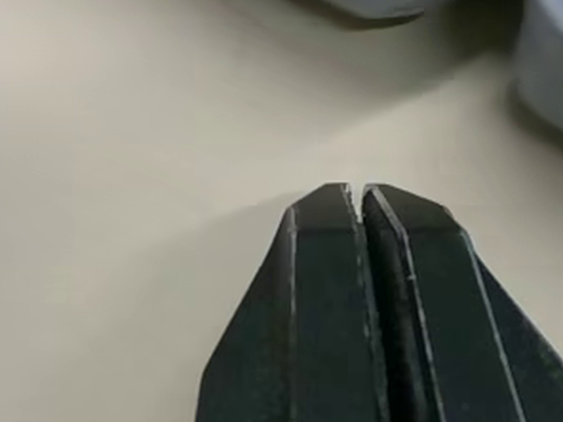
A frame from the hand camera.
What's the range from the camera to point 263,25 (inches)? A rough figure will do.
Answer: 5in
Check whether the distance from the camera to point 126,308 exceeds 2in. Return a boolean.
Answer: true
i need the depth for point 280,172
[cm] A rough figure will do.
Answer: 10cm
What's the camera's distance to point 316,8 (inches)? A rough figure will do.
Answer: 5in
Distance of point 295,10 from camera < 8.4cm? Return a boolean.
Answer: false
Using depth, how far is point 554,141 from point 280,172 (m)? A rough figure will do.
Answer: 0.04m
